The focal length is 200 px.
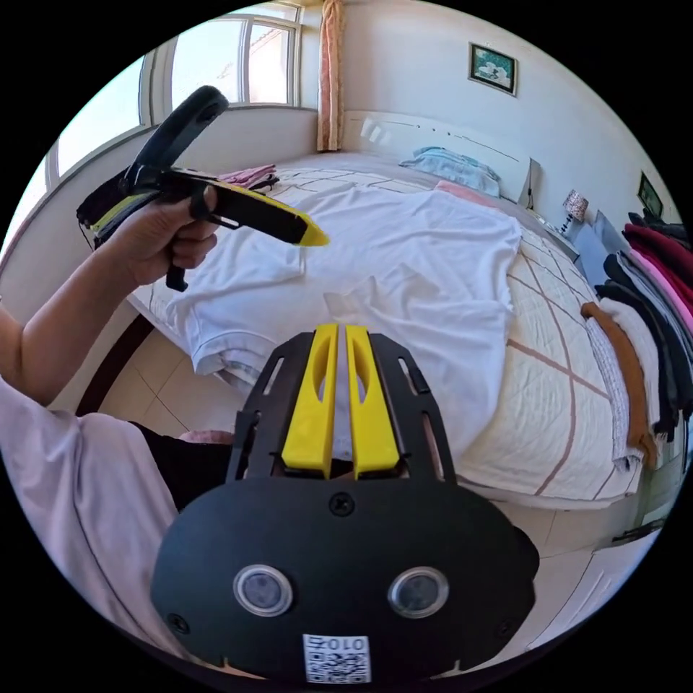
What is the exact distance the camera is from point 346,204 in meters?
0.425

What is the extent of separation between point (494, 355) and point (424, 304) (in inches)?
4.05

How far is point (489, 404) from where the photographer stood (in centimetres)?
16.9

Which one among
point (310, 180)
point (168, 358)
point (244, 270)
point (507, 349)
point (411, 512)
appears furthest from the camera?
point (168, 358)

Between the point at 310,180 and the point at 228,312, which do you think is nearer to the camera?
the point at 228,312

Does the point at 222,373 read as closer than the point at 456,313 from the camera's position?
No

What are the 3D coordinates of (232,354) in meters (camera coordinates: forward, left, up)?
(0.249, 0.156, 0.000)

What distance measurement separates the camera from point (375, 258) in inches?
10.98

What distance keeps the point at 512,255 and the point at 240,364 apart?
586 millimetres

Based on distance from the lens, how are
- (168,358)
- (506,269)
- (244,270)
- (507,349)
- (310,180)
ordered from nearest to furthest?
(507,349), (244,270), (506,269), (310,180), (168,358)

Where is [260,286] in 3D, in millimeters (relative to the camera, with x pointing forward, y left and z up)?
(247, 115, 89)

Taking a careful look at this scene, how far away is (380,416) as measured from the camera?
0.240 feet

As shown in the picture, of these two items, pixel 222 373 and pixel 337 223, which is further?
pixel 337 223

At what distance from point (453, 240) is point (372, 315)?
316mm

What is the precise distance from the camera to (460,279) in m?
0.272

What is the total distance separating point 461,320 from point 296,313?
196 mm

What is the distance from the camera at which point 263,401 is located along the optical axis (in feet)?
0.249

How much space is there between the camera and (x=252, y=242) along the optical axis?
1.003 feet

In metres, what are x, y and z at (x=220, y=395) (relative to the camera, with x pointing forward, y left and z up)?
(0.780, 0.556, -0.185)

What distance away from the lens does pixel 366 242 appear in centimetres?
30.7

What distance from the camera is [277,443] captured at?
0.063 metres

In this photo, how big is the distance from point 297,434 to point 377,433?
0.093 feet

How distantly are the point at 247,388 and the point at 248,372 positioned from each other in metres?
0.028
